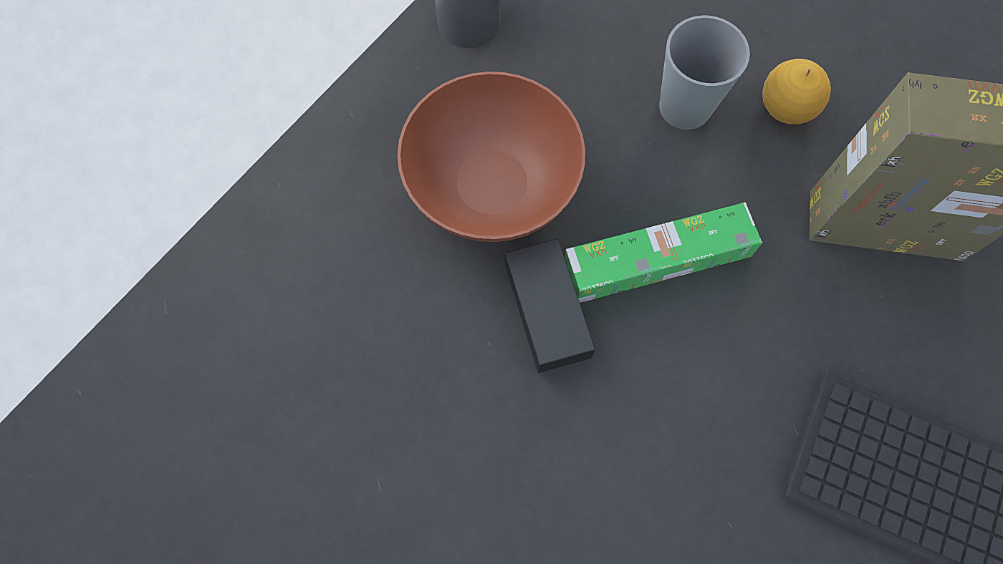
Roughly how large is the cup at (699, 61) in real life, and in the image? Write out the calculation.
Physical span ≈ 11.3 cm
Edge pixels: (661, 113), (729, 22)
Span in the image = √((729 − 661)² + (113 − 22)²) = 114 px
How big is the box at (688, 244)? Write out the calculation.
Physical span ≈ 19.1 cm
Edge pixels: (571, 276), (755, 227)
Span in the image = √((755 − 571)² + (276 − 227)²) = 190 px
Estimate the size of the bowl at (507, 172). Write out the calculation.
Physical span ≈ 18.2 cm
Edge pixels: (428, 93), (554, 218)
Span in the image = √((554 − 428)² + (218 − 93)²) = 177 px
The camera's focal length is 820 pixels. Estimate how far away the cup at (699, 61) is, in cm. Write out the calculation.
Distance = focal length × physical span ÷ span in the image = 820 × 11.3 ÷ 114 = 81.3 cm
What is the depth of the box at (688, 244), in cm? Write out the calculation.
Distance = focal length × physical span ÷ span in the image = 820 × 19.1 ÷ 190 = 82.4 cm
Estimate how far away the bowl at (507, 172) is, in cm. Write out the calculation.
Distance = focal length × physical span ÷ span in the image = 820 × 18.2 ÷ 177 = 84.3 cm
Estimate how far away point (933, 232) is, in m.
0.80
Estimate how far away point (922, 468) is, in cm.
76.1
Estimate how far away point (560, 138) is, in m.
0.85
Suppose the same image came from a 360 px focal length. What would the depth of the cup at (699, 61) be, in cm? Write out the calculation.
Distance = focal length × physical span ÷ span in the image = 360 × 11.3 ÷ 114 = 35.7 cm
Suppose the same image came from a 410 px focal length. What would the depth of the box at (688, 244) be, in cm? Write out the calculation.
Distance = focal length × physical span ÷ span in the image = 410 × 19.1 ÷ 190 = 41.2 cm
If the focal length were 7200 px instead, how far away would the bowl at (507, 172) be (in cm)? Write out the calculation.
Distance = focal length × physical span ÷ span in the image = 7200 × 18.2 ÷ 177 = 740.3 cm
